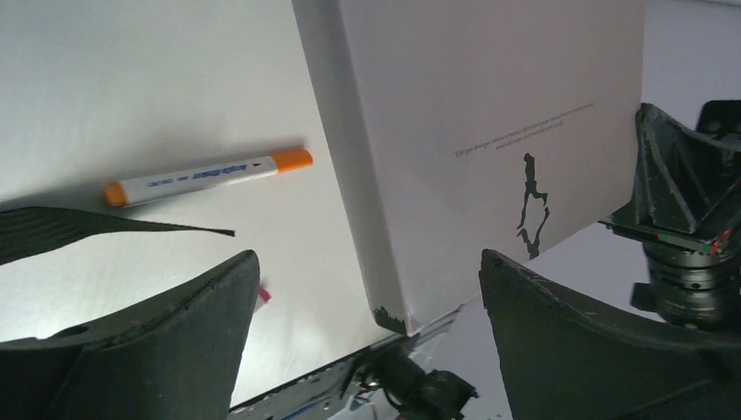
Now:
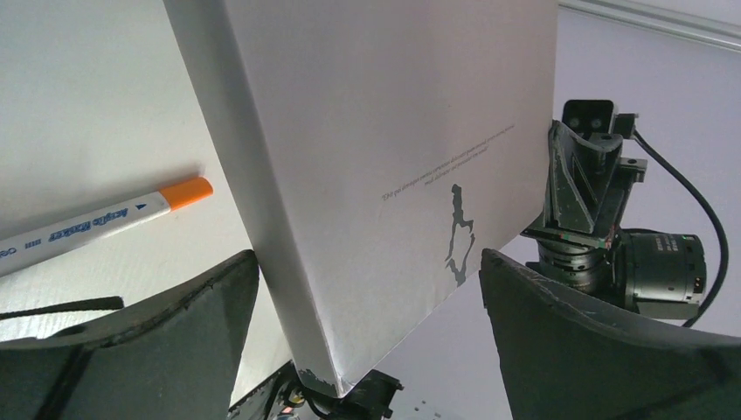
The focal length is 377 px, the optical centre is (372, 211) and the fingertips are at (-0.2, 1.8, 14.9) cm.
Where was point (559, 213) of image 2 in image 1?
[653, 208]
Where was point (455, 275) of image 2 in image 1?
[527, 246]
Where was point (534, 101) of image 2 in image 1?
[616, 82]
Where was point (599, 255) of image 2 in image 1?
[723, 274]
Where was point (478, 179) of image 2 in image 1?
[552, 152]
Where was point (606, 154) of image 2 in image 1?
[735, 154]
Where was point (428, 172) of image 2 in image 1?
[500, 137]
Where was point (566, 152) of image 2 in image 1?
[661, 139]
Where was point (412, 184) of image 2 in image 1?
[484, 146]
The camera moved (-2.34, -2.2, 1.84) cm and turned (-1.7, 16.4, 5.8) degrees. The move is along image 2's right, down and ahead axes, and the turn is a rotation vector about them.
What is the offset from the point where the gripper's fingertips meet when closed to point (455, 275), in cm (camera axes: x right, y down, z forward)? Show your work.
Same point in image 1: (527, 246)
Lens distortion: small
Without the rotation = (527, 246) rotated by (1.7, -16.4, -5.8) degrees = (413, 223)
Shift in y = 223 − 275 = -52 px
Pixels from centre = 223 − 211 = 12 px
Depth = (focal length × move down − pixels from centre × move ahead) ÷ shift = (377 × (-2.2) − 12 × 1.84) ÷ (-52) = (-829.4 − 22.08) ÷ (-52) = -851.48 ÷ (-52) = 16.4 cm
Right of the camera = (x − centre x) × depth ÷ focal length = (455 − 372) × 16.4 ÷ 377 = 3.6 cm
Down from the camera = (y − centre y) × depth ÷ focal length = (275 − 211) × 16.4 ÷ 377 = 2.8 cm
From the fingertips = (right, down, depth) − fingertips = (3.6, 2.8, 16.4) − (-0.2, 1.8, 14.9) = (3.8, 1.0, 1.5) cm
Is that point where the fingertips would close? maybe
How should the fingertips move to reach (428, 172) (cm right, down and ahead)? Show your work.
Same point in image 1: (500, 137)
Lens distortion: small
Without the rotation = (500, 137) rotated by (1.7, -16.4, -5.8) degrees = (380, 123)
Shift in y = 123 − 172 = -49 px
Pixels from centre = 123 − 211 = -88 px
Depth = (focal length × move down − pixels from centre × move ahead) ÷ shift = (377 × (-2.2) − (-88) × 1.84) ÷ (-49) = (-829.4 − (-161.92)) ÷ (-49) = -667.48 ÷ (-49) = 13.6 cm
Right of the camera = (x − centre x) × depth ÷ focal length = (428 − 372) × 13.6 ÷ 377 = 2.0 cm
Down from the camera = (y − centre y) × depth ÷ focal length = (172 − 211) × 13.6 ÷ 377 = -1.4 cm
From the fingertips = (right, down, depth) − fingertips = (2.0, -1.4, 13.6) − (-0.2, 1.8, 14.9) = (2.2, -3.2, -1.3) cm
Is that point where the fingertips would close? no
